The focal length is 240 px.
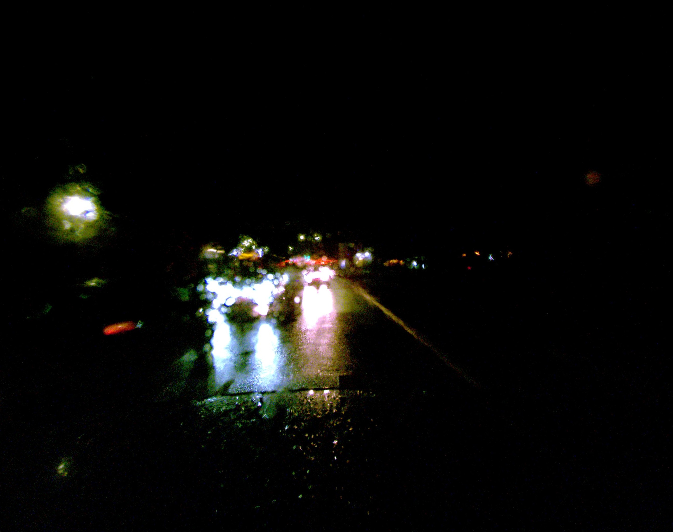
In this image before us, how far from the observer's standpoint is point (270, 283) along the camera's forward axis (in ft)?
30.6

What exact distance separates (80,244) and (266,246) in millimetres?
63853

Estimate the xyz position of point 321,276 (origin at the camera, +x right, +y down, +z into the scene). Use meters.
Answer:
(-1.47, 0.64, 20.59)

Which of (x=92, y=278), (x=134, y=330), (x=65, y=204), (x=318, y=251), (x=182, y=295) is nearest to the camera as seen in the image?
(x=134, y=330)

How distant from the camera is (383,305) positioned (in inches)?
353

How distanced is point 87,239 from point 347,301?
12.9 metres

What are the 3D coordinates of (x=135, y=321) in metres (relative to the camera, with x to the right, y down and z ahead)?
(-2.34, 0.61, 2.73)

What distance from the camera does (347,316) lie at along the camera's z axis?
7.81 metres

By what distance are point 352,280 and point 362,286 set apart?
18.5ft

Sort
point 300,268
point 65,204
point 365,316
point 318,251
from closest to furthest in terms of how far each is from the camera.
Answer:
point 365,316, point 65,204, point 318,251, point 300,268

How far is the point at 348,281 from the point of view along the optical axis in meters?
21.8

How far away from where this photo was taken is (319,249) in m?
71.1

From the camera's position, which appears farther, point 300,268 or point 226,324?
point 300,268

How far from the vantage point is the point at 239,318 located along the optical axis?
8.01 meters

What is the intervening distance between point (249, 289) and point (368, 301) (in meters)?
5.23

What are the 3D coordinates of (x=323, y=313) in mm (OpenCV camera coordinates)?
(-528, 1616, 8528)

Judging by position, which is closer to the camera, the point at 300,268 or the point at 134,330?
the point at 134,330

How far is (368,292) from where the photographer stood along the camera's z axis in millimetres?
12904

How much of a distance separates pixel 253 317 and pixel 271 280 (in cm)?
225

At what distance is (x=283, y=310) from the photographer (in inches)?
361

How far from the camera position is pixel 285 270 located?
3426 centimetres

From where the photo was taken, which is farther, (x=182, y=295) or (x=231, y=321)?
(x=231, y=321)

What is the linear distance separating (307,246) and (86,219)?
219ft
